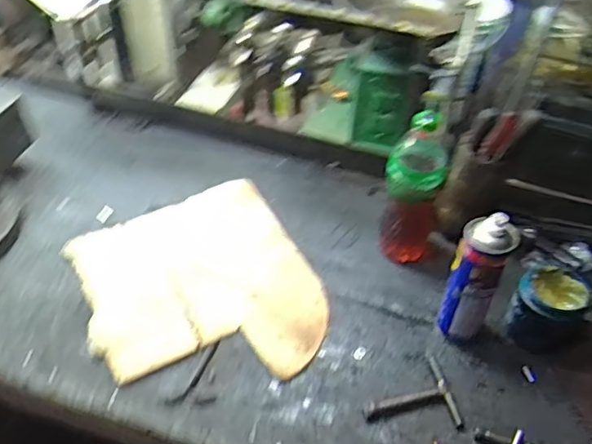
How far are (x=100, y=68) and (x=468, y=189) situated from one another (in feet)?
2.31

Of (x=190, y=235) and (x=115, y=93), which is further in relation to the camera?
(x=115, y=93)

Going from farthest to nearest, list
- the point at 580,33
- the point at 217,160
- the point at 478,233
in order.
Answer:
the point at 217,160 → the point at 580,33 → the point at 478,233

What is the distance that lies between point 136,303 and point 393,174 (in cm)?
41.4

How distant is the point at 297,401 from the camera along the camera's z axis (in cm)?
79.9

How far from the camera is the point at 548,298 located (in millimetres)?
826

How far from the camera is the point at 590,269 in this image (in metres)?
0.95

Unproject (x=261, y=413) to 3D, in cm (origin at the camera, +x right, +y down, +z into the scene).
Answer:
(-4.6, 25.7, 78.8)

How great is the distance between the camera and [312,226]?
3.365 feet

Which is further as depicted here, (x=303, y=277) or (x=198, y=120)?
(x=198, y=120)

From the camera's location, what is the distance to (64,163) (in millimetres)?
1085

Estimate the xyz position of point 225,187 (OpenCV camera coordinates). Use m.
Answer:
(-0.125, -0.062, 1.048)

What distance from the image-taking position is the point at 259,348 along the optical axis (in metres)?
0.84

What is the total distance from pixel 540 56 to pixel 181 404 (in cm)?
74.6

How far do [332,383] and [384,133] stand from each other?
0.58 metres

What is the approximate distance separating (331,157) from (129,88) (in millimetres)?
427

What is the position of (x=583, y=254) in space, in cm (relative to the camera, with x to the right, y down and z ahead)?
(46.7, 5.2, 94.8)

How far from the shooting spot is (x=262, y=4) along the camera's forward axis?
2.957ft

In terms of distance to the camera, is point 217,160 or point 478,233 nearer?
point 478,233

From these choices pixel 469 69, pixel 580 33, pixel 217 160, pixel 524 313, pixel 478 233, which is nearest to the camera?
pixel 478 233

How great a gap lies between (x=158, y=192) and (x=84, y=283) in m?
0.22

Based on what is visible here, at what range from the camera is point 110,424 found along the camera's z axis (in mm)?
787

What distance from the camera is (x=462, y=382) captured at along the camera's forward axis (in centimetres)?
81.2
